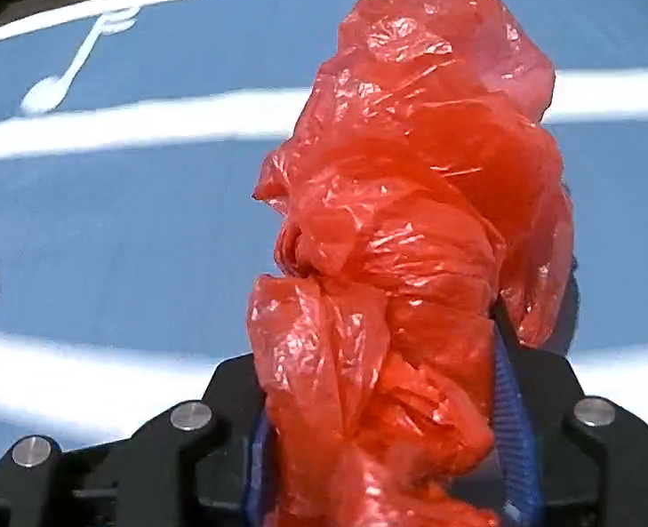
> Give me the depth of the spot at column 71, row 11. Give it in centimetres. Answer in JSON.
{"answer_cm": 34.4}
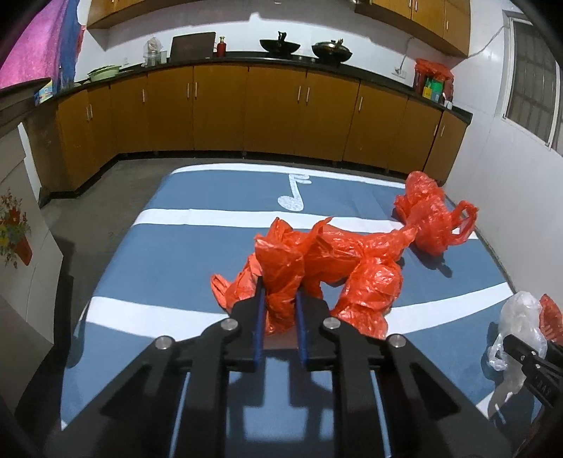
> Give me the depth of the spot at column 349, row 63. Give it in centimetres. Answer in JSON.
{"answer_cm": 144.8}
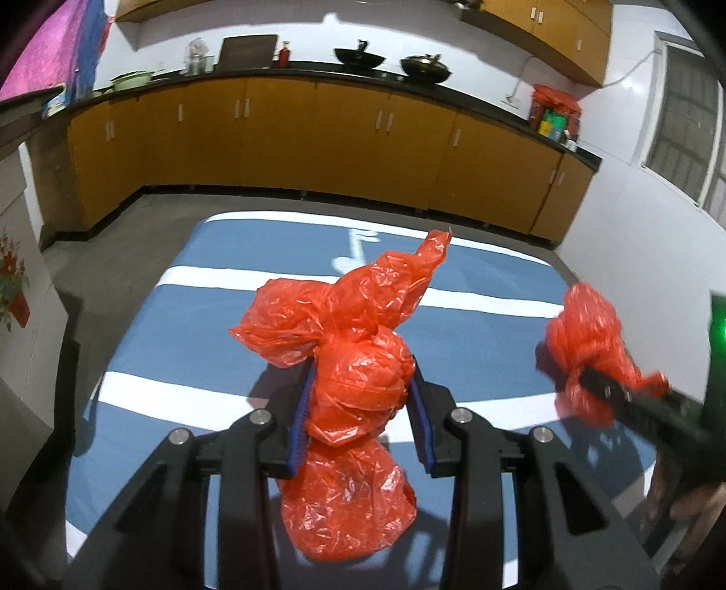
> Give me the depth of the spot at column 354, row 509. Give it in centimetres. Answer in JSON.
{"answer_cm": 7.8}
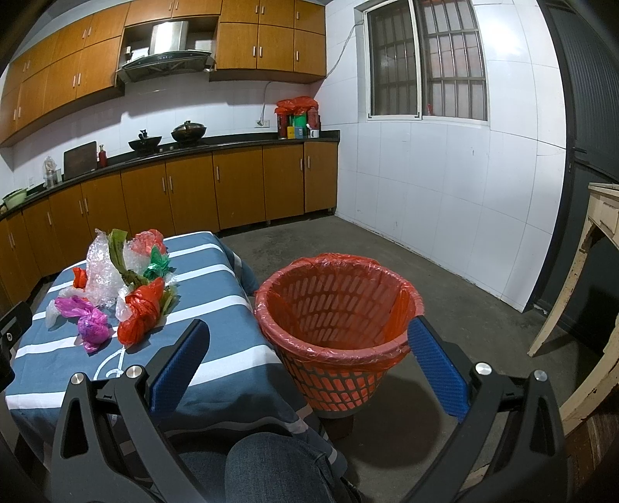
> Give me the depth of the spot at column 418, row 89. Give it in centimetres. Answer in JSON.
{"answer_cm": 128.2}
